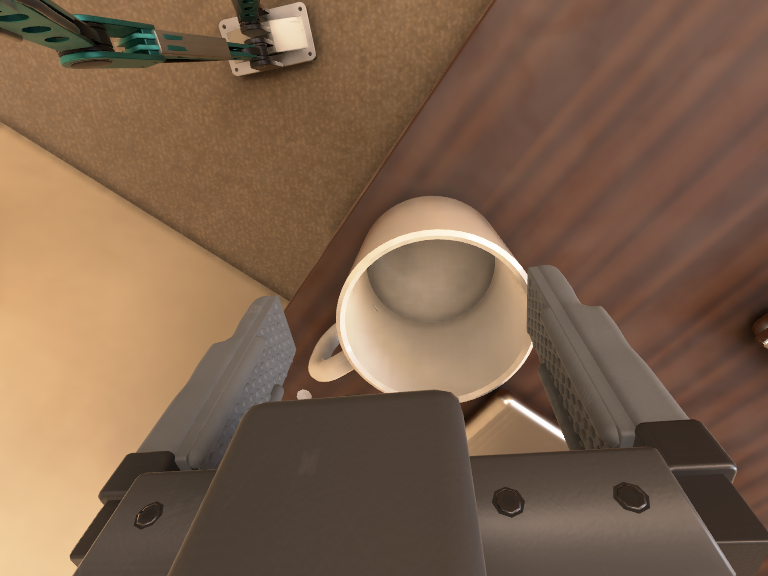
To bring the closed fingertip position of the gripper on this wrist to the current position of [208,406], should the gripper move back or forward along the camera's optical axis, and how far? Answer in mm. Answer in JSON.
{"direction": "back", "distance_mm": 51}

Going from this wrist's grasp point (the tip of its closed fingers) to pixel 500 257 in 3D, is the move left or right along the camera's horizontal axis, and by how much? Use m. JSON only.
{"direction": "right", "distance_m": 0.039}

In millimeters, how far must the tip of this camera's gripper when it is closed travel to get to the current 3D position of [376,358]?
52

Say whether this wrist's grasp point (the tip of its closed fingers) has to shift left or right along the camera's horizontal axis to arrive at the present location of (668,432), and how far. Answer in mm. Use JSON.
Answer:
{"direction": "right", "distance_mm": 47}

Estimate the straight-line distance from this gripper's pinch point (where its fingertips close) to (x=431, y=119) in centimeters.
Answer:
11.2

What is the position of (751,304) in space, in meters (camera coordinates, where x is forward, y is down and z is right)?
(0.240, 0.010, 0.221)

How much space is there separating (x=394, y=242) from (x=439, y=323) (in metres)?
0.106

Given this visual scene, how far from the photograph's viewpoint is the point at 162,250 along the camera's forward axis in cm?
105.4

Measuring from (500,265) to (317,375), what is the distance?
114 mm

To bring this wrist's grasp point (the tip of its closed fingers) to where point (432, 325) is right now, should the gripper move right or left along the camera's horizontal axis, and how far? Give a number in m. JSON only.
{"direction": "right", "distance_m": 0.023}

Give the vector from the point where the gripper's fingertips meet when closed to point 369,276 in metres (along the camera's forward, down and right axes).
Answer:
(0.085, -0.016, -0.016)

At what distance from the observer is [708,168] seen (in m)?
0.210

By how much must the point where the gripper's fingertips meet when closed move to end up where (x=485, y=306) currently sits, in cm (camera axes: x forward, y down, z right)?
(7.6, 0.2, 5.2)

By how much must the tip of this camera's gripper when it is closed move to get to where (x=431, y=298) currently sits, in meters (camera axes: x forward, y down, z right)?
(0.089, -0.003, 0.022)

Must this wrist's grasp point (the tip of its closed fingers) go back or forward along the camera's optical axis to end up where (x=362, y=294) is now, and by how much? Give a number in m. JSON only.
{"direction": "forward", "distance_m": 0.064}

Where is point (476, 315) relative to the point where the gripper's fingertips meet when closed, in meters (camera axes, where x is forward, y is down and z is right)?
(0.079, 0.007, 0.048)

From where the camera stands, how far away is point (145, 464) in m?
0.090

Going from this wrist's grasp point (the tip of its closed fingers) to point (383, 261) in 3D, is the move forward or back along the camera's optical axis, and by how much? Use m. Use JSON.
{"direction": "forward", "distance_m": 0.081}

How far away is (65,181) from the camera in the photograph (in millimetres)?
1032

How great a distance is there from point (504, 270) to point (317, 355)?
110mm
